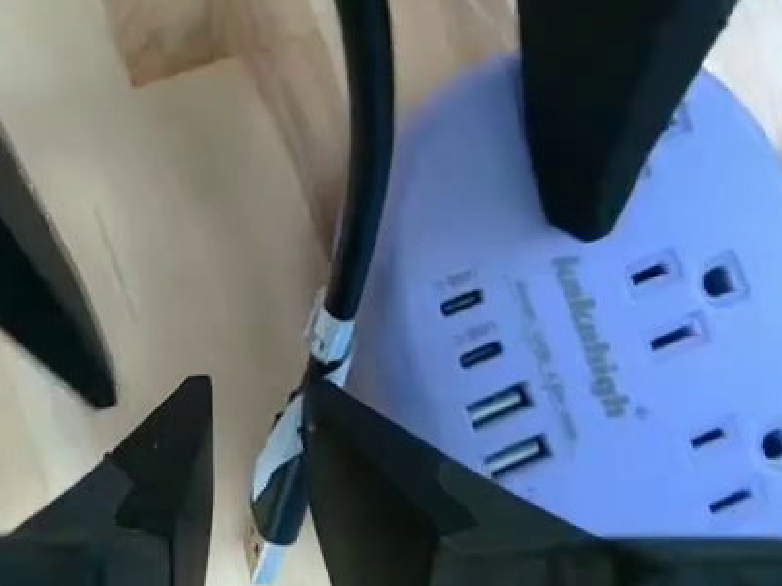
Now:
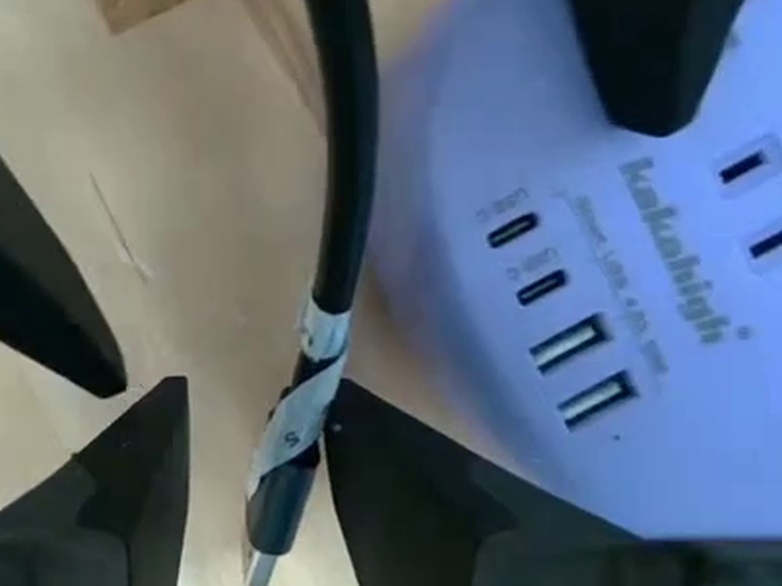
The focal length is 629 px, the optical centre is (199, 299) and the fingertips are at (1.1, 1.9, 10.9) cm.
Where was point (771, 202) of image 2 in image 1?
[669, 305]
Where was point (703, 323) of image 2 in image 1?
[608, 399]
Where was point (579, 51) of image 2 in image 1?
[527, 162]
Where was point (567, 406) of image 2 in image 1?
[493, 459]
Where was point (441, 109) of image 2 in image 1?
[413, 192]
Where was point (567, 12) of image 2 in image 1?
[520, 129]
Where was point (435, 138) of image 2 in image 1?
[406, 216]
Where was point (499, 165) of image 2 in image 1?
[457, 246]
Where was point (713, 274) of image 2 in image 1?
[618, 359]
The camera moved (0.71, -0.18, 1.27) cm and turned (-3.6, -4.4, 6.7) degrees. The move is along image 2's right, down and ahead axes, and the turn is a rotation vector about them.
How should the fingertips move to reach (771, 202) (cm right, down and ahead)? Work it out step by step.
In image 1: (669, 305)
Lens distortion: small
Corrected for the turn = (669, 305) rotated by (3.6, 4.4, -6.7) degrees = (746, 203)
Disparity in x = 746 − 771 = -25 px
Pixels from centre = 746 − 199 = 547 px
Depth = (focal length × move right − pixels from centre × move ahead) / disparity = (629 × 0.71 − 547 × 1.27) / (-25) = (446.59 − 694.69) / (-25) = -248.1 / (-25) = 9.9 cm
Right of the camera = (x − centre x) × depth / focal length = (771 − 199) × 9.9 / 629 = 9.0 cm
Down from the camera = (y − centre y) × depth / focal length = (202 − 299) × 9.9 / 629 = -1.5 cm
Offset = (right, down, depth) − fingertips = (9.0, -1.5, 9.9) − (1.1, 1.9, 10.9) = (7.9, -3.4, -1.0) cm
Between the fingers? no
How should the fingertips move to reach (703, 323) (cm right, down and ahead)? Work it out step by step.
In image 1: (608, 399)
Lens distortion: small
Corrected for the turn = (608, 399) rotated by (3.6, 4.4, -6.7) degrees = (685, 310)
Disparity in x = 685 − 703 = -18 px
Pixels from centre = 685 − 199 = 486 px
Depth = (focal length × move right − pixels from centre × move ahead) / disparity = (629 × 0.71 − 486 × 1.27) / (-18) = (446.59 − 617.22) / (-18) = -170.63 / (-18) = 9.5 cm
Right of the camera = (x − centre x) × depth / focal length = (703 − 199) × 9.5 / 629 = 7.6 cm
Down from the camera = (y − centre y) × depth / focal length = (323 − 299) × 9.5 / 629 = 0.4 cm
Offset = (right, down, depth) − fingertips = (7.6, 0.4, 9.5) − (1.1, 1.9, 10.9) = (6.5, -1.5, -1.4) cm
Between the fingers? no
